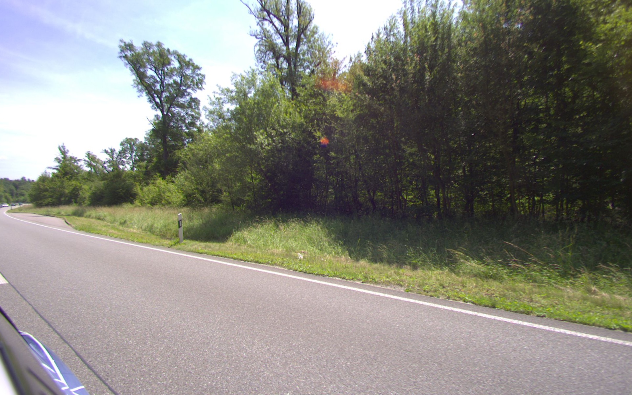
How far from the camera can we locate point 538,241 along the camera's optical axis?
827 cm

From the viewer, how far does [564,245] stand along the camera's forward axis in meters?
7.16

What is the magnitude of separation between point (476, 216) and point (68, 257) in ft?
43.0

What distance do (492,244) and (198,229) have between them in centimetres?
1282

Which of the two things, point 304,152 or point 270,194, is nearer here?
point 304,152

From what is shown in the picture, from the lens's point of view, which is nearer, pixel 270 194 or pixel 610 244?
pixel 610 244

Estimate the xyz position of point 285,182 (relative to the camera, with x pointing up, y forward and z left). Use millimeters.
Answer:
(799, 19006, 1457)

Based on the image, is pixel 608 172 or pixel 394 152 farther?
pixel 394 152

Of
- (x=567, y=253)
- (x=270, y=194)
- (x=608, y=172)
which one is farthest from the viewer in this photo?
(x=270, y=194)

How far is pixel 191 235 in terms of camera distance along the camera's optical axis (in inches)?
646

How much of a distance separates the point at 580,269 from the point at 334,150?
11.2 meters

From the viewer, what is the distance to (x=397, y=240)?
32.8 ft

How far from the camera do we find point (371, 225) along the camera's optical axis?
12.1 m

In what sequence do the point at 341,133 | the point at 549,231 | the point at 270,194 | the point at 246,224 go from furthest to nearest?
the point at 270,194 → the point at 341,133 → the point at 246,224 → the point at 549,231

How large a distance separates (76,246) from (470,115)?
536 inches

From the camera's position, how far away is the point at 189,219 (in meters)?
17.3

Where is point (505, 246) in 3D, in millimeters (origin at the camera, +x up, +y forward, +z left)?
(-1228, 8356, -4938)

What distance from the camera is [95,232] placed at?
17.1 m

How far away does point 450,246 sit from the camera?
29.4ft

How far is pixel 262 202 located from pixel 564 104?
48.8 feet

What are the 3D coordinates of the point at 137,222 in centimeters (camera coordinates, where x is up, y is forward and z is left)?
(-175, 2311, 1225)

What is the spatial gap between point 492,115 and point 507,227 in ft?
12.0

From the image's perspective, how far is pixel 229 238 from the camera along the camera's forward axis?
1375cm
